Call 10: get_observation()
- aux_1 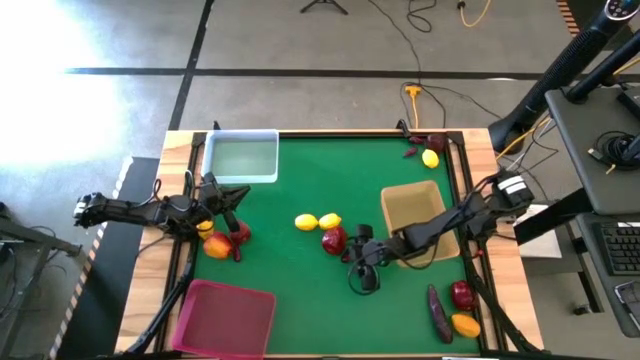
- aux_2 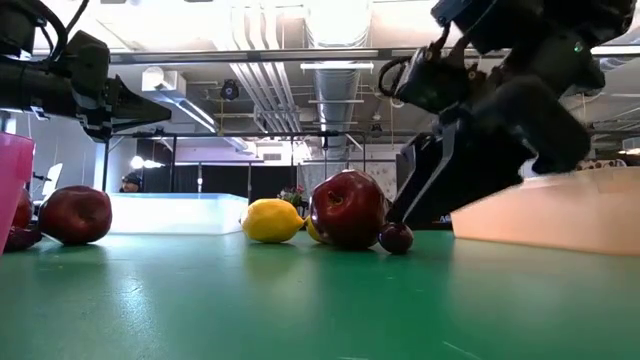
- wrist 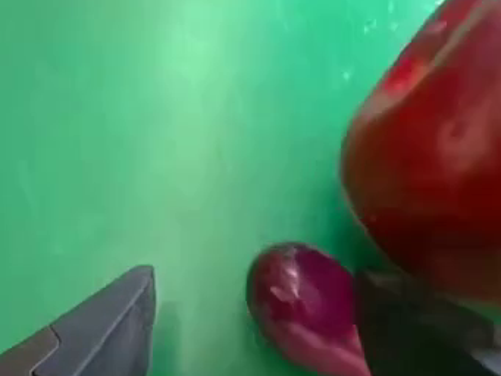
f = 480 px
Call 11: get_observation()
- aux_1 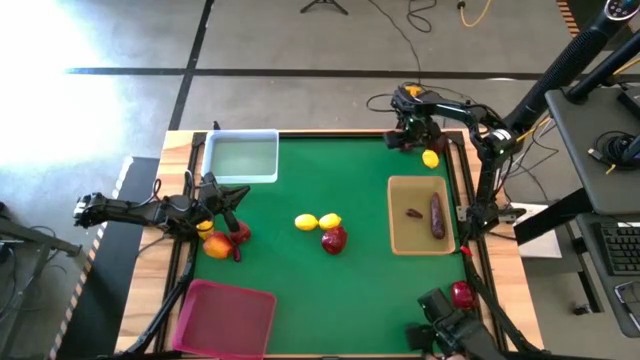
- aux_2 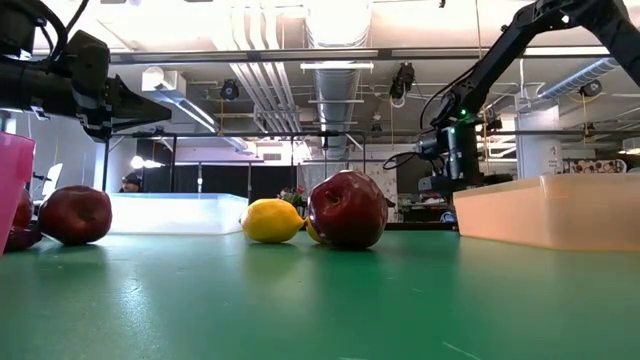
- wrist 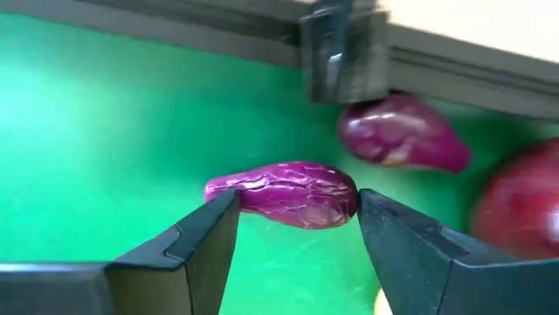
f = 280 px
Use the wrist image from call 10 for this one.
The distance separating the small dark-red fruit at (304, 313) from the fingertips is 1.6 centimeters.
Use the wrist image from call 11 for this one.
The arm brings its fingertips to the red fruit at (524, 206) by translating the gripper 7.8 centimeters right, 0.4 centimeters up and 0.6 centimeters back.
